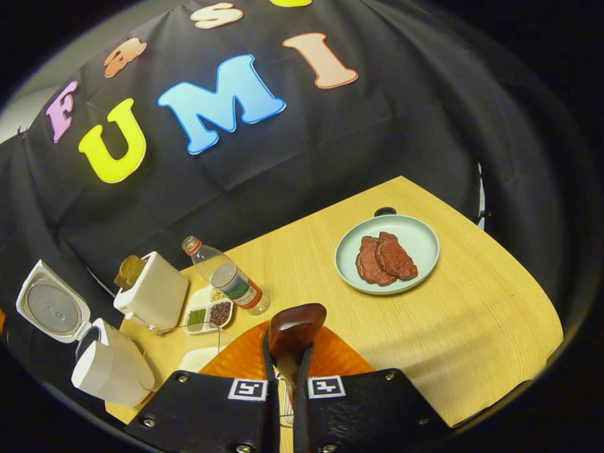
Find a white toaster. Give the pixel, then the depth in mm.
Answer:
(153, 297), 413 mm

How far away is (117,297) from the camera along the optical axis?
0.368m

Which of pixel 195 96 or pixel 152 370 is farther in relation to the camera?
pixel 195 96

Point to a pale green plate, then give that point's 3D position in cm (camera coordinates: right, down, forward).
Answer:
(412, 237), at (21.1, 2.2, 36.9)

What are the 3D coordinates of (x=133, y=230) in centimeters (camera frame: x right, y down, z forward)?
(-63.9, 1.2, 63.9)

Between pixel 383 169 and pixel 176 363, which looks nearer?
pixel 176 363

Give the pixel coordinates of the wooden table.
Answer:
[489,320]

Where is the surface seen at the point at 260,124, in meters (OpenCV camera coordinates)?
(-0.116, -0.344, 0.565)

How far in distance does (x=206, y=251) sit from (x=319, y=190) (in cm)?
44.9

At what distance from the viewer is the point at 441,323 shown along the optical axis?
22.5 cm

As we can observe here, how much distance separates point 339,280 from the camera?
1.259 feet

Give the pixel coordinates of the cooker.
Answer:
[113,370]

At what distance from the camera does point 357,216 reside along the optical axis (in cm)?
51.9

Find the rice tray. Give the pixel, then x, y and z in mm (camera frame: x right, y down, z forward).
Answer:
(203, 357), at (-193, 302, 324)

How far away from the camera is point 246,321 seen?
1.257 feet

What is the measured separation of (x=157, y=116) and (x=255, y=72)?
35.2 centimetres

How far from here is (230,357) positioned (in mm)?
84

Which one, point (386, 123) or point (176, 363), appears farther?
point (386, 123)

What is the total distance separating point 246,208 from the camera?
2.226 ft

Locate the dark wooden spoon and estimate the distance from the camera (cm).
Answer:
(295, 327), 9.1 cm

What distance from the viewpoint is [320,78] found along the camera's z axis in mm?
512

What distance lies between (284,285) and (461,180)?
76.2 cm

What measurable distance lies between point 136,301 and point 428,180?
38.34 inches
